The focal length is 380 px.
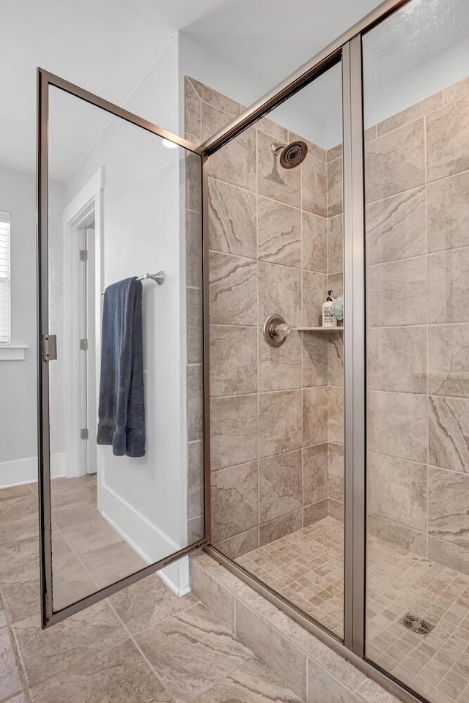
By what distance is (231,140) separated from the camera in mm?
1594

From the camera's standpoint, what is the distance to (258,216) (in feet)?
5.74

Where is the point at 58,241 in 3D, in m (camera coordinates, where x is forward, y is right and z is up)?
(1.22, -0.56, 0.35)

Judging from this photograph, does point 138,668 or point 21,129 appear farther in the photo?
point 21,129

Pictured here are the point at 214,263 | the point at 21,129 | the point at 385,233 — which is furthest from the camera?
the point at 21,129

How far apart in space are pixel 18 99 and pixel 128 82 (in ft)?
1.96

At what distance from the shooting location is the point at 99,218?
1.36 metres

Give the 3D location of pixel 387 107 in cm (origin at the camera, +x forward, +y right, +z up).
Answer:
(108, 43, 69)

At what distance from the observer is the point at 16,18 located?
150 cm

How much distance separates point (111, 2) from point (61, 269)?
42.8 inches

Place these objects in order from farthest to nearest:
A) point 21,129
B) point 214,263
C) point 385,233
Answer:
1. point 21,129
2. point 214,263
3. point 385,233

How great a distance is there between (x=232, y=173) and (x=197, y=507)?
1.47m

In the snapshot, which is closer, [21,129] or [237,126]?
[237,126]

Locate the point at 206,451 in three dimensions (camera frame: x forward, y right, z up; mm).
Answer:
(1651, -122, -432)

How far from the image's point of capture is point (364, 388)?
1.04m

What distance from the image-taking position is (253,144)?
167cm

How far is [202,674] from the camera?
121 centimetres

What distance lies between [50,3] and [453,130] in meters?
1.54

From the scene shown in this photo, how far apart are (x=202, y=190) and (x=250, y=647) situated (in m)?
1.76

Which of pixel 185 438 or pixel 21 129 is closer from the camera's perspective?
pixel 185 438

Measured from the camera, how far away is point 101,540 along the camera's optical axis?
136cm

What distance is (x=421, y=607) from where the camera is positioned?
1070 millimetres

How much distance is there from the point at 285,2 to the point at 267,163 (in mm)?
562
